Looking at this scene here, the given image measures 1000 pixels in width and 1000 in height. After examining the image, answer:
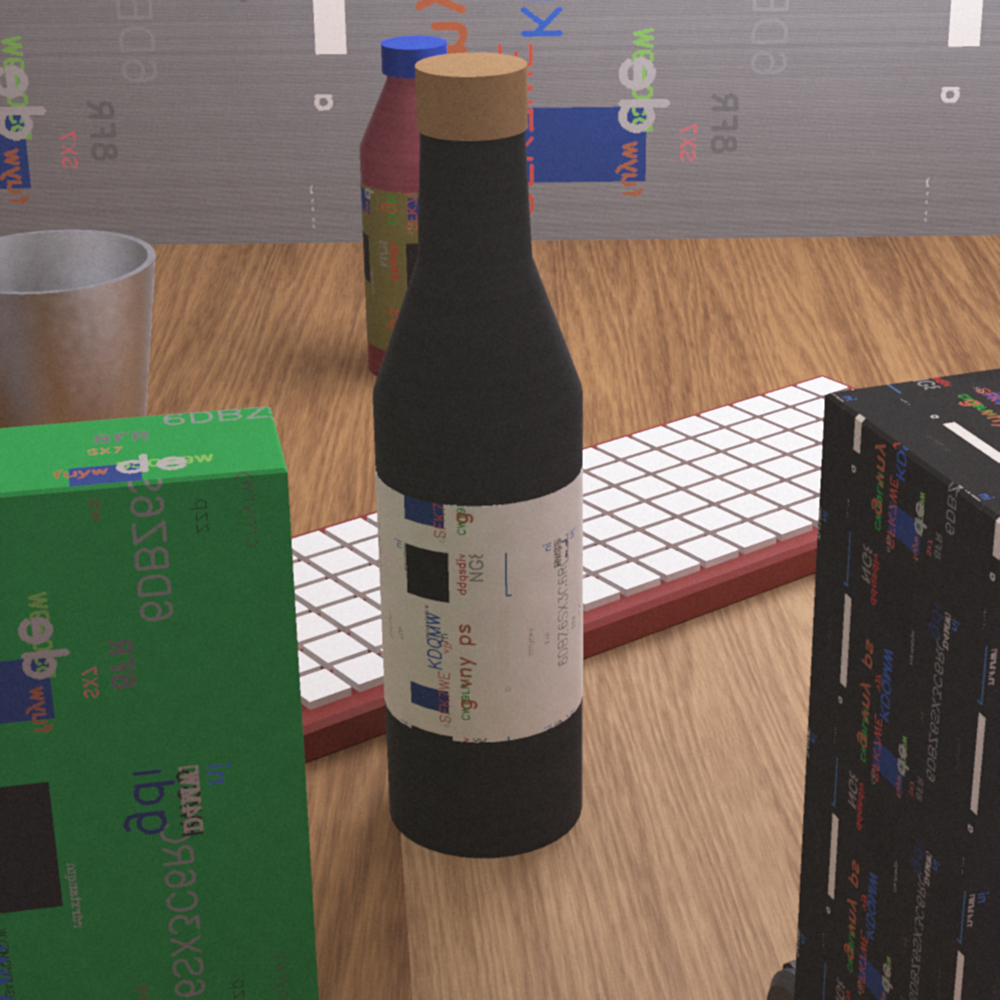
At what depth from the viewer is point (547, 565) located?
60.4cm

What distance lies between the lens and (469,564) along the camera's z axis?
596 mm

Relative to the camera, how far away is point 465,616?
603mm

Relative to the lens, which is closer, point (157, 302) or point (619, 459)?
point (619, 459)

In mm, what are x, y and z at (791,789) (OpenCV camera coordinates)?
(91, 91, 668)

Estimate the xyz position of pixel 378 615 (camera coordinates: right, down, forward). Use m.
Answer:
(-0.043, 0.040, 0.746)

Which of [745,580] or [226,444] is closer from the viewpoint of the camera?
[226,444]

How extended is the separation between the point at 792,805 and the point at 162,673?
260 mm

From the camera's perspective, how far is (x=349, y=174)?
3.924ft

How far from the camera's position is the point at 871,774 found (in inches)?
16.79

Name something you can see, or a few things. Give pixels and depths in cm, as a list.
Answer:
- cup (74, 329): 83.5 cm

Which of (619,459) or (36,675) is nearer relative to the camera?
(36,675)

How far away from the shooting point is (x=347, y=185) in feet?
3.932

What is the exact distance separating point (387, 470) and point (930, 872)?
237mm

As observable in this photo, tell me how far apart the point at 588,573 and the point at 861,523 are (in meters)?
0.366

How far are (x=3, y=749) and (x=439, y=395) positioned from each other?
0.168m

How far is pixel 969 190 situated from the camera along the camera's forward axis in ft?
3.926

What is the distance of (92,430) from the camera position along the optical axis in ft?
1.561
